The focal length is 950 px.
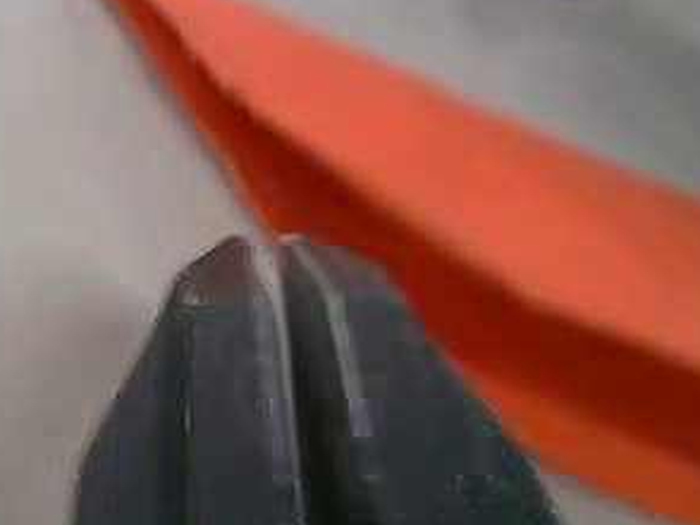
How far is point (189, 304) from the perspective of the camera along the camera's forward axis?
0.08 meters

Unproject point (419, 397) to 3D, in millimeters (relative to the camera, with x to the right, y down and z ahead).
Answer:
(5, 10, 72)

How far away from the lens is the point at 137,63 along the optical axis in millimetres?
136

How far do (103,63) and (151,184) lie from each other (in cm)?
2.4

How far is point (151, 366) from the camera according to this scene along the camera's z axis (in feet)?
0.24

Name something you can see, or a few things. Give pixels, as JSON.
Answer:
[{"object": "layered wedge", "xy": [507, 211]}]

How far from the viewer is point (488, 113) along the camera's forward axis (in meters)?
0.16

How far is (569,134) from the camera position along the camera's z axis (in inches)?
6.46

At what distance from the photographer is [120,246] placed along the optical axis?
0.11 m

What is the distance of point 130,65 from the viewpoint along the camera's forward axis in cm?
13.5

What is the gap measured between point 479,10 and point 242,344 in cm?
12.5

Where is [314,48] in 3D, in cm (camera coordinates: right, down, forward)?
(-0.6, -3.6, 15.6)

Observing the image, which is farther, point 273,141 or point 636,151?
point 636,151

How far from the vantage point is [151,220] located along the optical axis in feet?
0.39

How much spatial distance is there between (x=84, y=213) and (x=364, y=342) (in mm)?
56

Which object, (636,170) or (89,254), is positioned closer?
(89,254)
